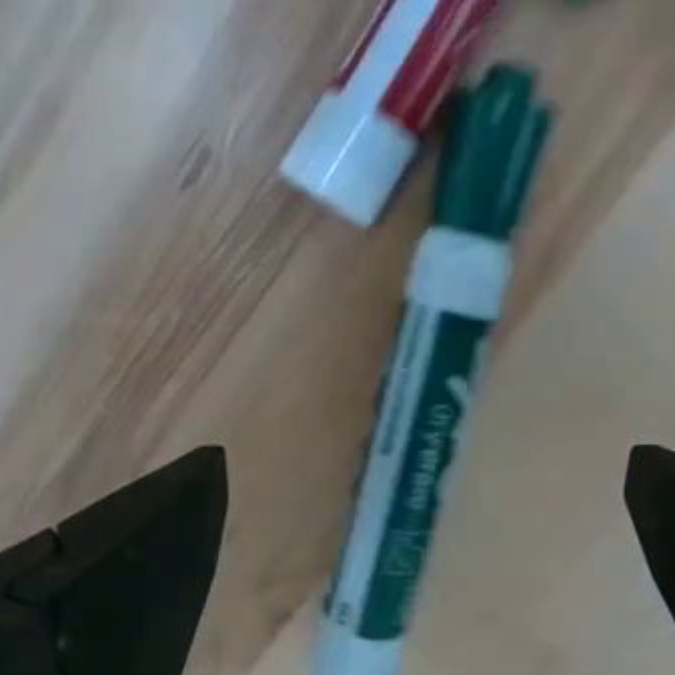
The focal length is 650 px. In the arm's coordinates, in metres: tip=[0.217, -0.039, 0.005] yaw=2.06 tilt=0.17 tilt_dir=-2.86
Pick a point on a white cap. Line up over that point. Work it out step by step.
White cap: pixel (351, 151)
Where the gripper would land: (432, 471)
Gap right in the picture ≈ -0.013 m
Gap up in the picture ≈ 0.054 m
Picture right, in the arm's axes = (cos(yaw), sin(yaw)) = (cos(2.06), sin(2.06)) = (-0.470, 0.883)
Picture up, in the arm's axes = (-sin(yaw), cos(yaw)) = (-0.883, -0.470)
Move = gap right * picture right + gap up * picture up = -0.013 * (-0.470, 0.883) + 0.054 * (-0.883, -0.470) = (-0.042, -0.037) m
New position = tip + move = (0.217, -0.039) + (-0.042, -0.037) = (0.175, -0.076) m
Distance to move = sqrt((-0.042)^2 + (-0.037)^2) = 0.056 m
Lined up already (within 0.02 m)? 0.056 >= 0.02, so no
